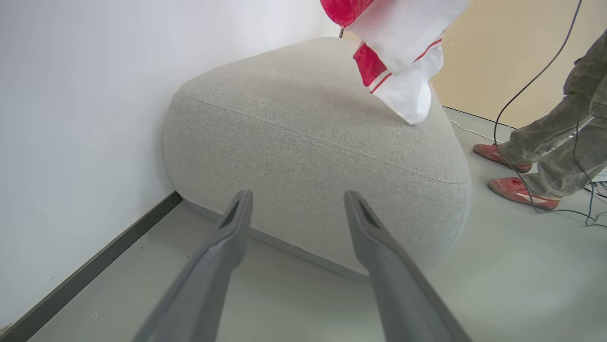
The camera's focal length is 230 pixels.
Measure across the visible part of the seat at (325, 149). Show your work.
True size: about 50.8 cm
Endpoints: (189, 80), (465, 221)
Size in pixels = sqrt((465 - 189)^2 + (221 - 80)^2) = 310 px
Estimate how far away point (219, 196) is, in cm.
43.5
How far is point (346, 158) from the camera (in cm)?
33.2
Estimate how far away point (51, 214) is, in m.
0.327
